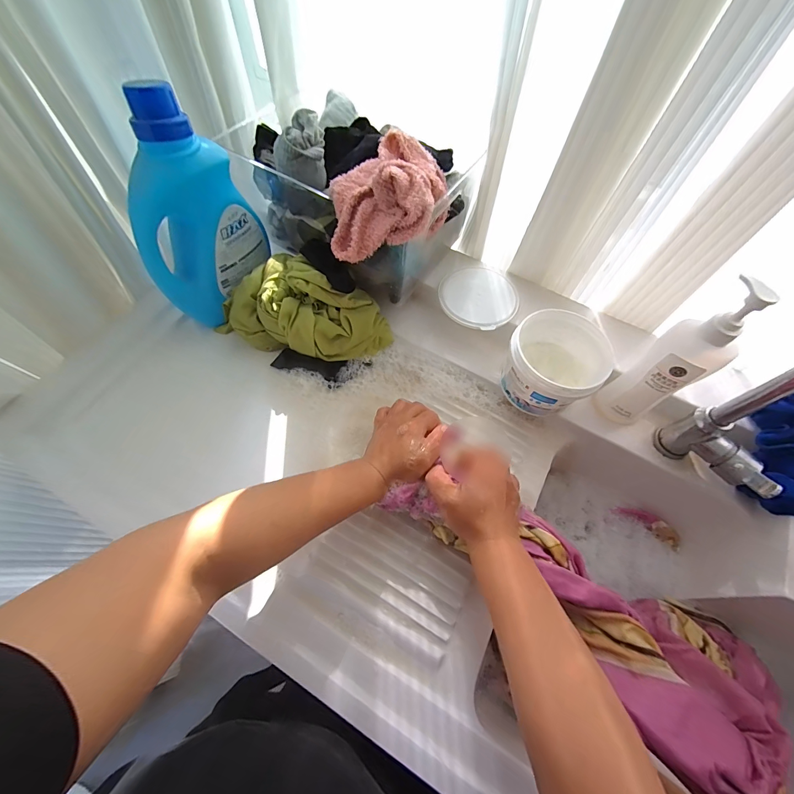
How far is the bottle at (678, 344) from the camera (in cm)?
43.0
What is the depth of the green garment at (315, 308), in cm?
53.4
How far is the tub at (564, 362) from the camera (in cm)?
51.1
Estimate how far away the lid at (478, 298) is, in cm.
57.5
